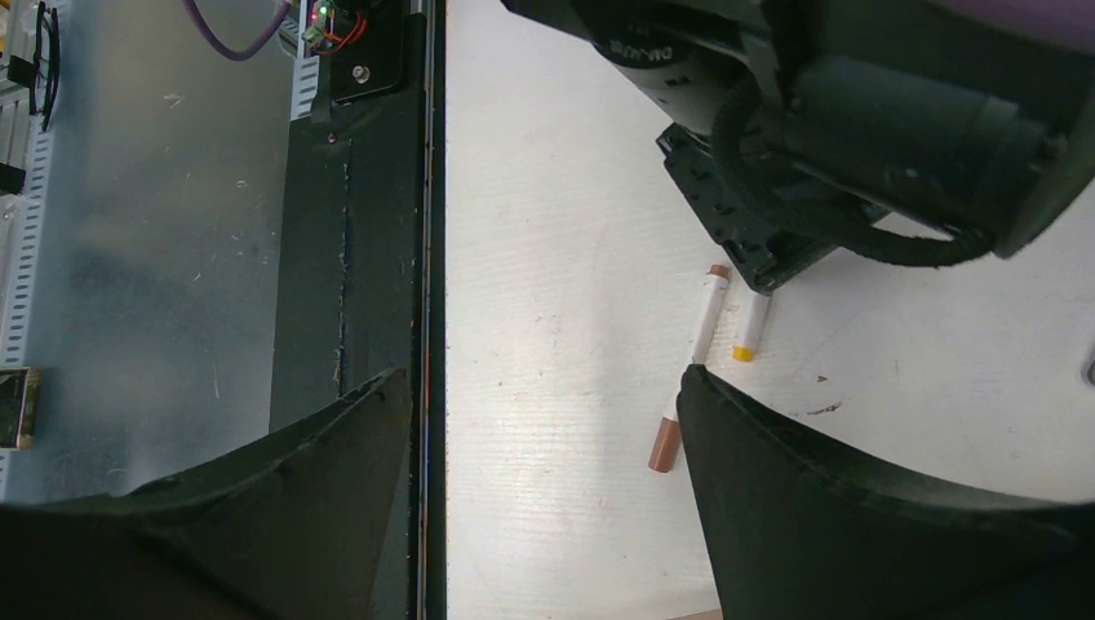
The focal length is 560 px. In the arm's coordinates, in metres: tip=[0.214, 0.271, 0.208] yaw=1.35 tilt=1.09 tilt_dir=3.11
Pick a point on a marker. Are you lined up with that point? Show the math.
Marker: at (717, 283)
Spot straight below the gripper: (661, 398)
Offset right in the picture ~ 0.037 m
Offset up in the picture ~ 0.065 m
Picture right, in the arm's axes = (cos(yaw), sin(yaw)) = (cos(1.35), sin(1.35)) = (0.219, 0.976)
Picture up, in the arm's axes = (-sin(yaw), cos(yaw)) = (-0.976, 0.219)
Move = offset right * picture right + offset up * picture up = 0.037 * (0.219, 0.976) + 0.065 * (-0.976, 0.219) = (-0.055, 0.050) m
Target = tip + move = (0.214, 0.271) + (-0.055, 0.050) = (0.159, 0.321) m
Distance to move = sqrt((-0.055)**2 + 0.050**2) = 0.074 m
Lined up (within 0.02 m)? 0.074 >= 0.02, so no
